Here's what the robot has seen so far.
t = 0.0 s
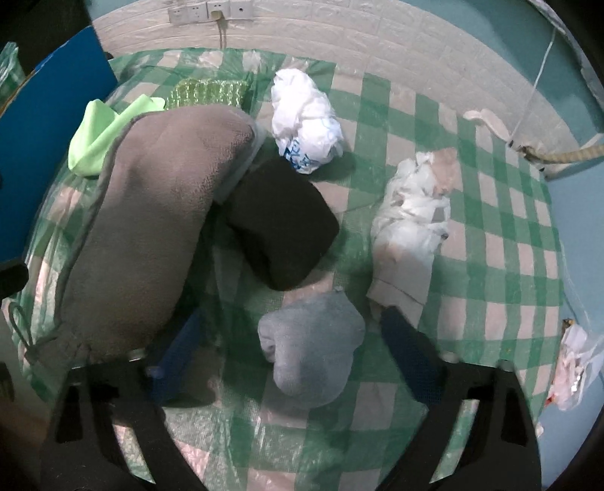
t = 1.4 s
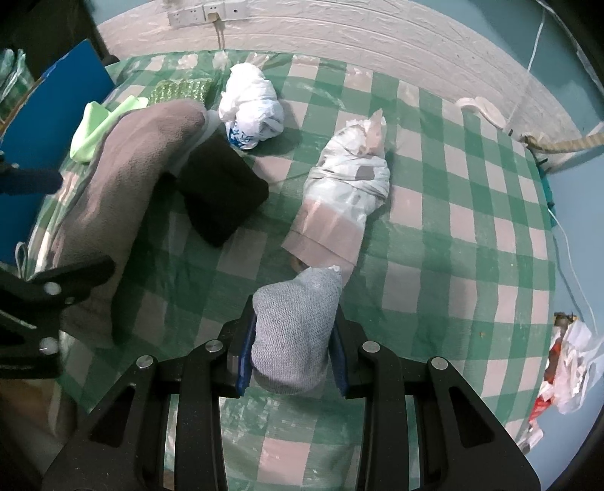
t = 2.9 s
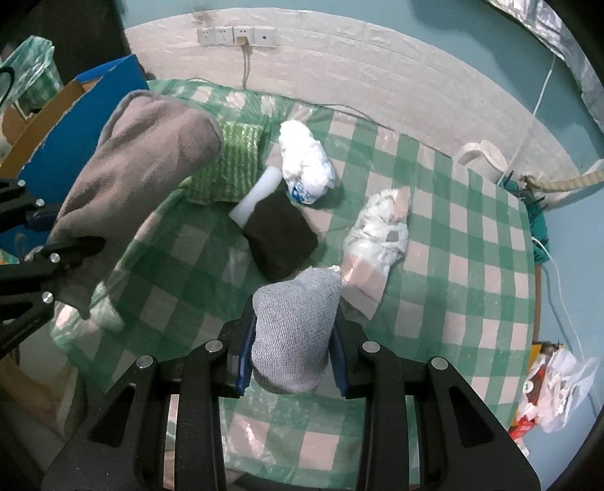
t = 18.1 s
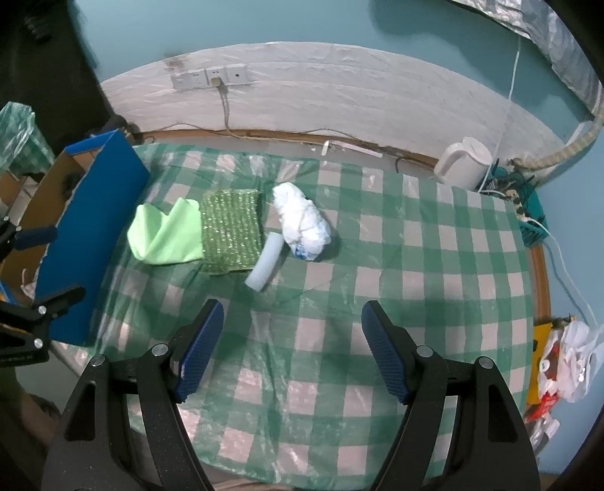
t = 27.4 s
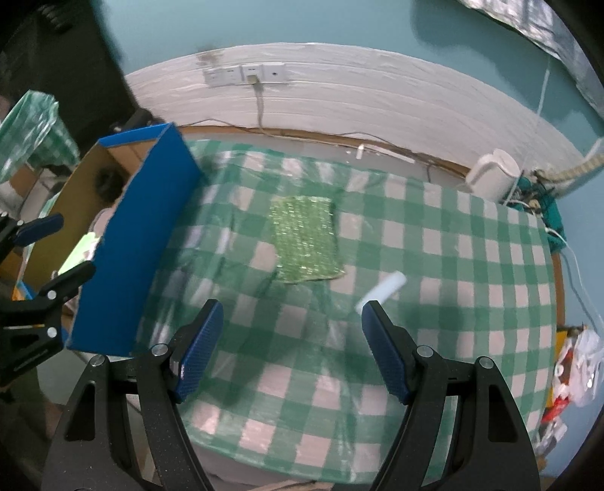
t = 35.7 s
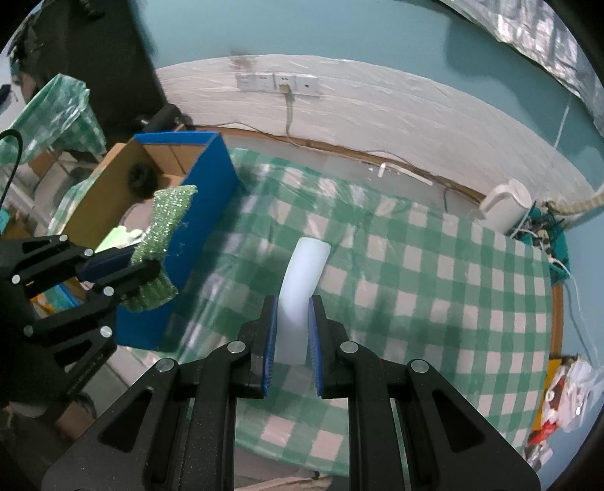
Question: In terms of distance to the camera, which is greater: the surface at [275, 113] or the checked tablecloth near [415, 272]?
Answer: the surface at [275, 113]

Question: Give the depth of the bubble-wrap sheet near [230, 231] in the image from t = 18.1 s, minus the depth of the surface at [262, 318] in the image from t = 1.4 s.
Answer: 18.2 cm

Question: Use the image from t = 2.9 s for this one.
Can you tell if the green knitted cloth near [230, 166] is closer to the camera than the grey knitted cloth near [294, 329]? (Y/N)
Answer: N

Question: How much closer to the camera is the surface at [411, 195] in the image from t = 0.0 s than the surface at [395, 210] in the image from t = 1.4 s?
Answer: 4.5 cm

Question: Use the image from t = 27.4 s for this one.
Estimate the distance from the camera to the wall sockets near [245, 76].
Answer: approx. 67.4 cm

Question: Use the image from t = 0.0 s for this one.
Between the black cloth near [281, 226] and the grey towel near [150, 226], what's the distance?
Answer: approx. 6.4 cm

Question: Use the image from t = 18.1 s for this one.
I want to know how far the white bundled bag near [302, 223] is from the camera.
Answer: approx. 24.1 cm

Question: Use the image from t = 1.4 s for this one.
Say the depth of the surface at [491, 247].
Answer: approx. 15.9 cm

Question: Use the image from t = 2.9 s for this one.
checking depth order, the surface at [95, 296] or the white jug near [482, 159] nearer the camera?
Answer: the surface at [95, 296]

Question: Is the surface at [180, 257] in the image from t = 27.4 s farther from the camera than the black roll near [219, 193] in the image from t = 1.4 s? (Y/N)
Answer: Y

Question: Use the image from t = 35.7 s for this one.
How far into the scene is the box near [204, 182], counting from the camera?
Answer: approx. 29.1 cm

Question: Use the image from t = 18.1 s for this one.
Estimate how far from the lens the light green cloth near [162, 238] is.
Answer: approx. 25.6 cm

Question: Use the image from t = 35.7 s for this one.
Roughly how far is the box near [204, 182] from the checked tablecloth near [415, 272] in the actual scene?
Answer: approx. 32.0 cm

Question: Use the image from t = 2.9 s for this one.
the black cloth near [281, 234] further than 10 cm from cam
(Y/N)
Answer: Y

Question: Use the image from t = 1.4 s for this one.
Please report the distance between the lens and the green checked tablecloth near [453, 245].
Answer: approx. 16.3 cm

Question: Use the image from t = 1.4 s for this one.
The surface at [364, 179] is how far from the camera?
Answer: approx. 13.8 cm

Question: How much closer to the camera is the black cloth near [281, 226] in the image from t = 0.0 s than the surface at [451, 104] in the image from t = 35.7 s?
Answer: 39.0 cm

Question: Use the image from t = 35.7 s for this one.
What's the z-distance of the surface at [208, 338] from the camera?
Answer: approx. 25.9 cm

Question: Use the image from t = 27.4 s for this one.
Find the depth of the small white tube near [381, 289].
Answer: approx. 25.7 cm

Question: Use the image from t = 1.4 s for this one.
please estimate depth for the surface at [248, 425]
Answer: approx. 11.4 cm

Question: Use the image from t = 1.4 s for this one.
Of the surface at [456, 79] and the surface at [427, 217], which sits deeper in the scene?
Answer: the surface at [456, 79]

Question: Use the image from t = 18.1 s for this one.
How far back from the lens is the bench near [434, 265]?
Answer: approx. 25.8 cm

